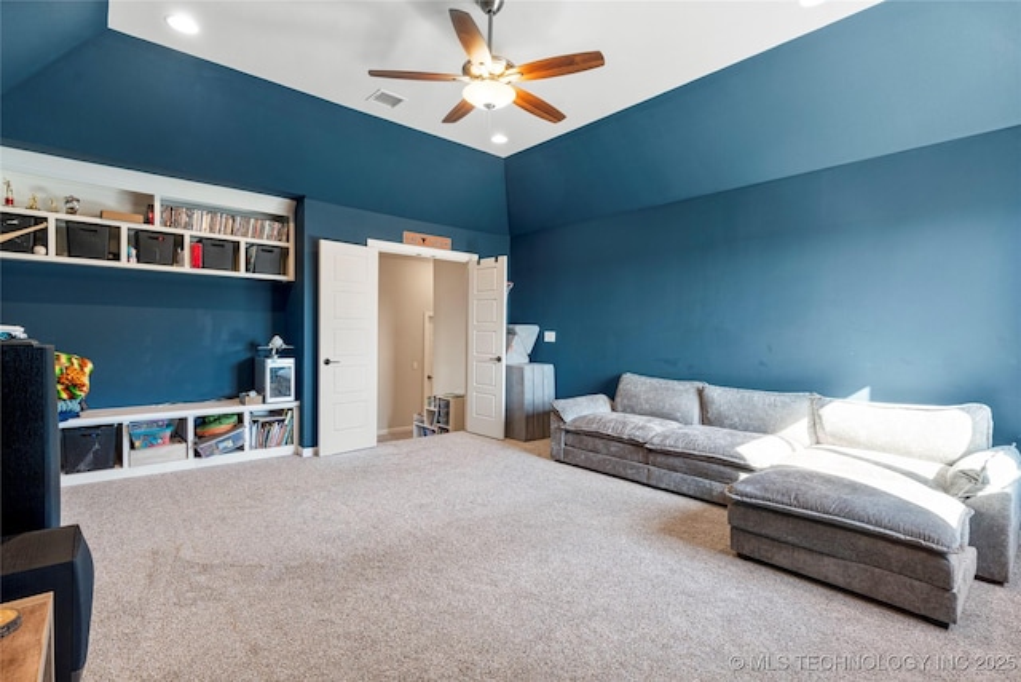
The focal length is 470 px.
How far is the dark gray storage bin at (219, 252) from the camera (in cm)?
447.9
